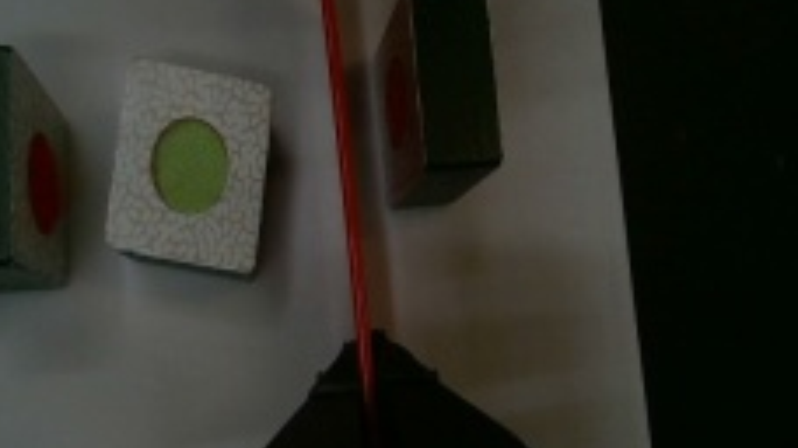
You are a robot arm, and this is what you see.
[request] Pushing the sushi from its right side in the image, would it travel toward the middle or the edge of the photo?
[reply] The edge.
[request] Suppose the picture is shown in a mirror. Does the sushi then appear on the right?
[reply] Yes.
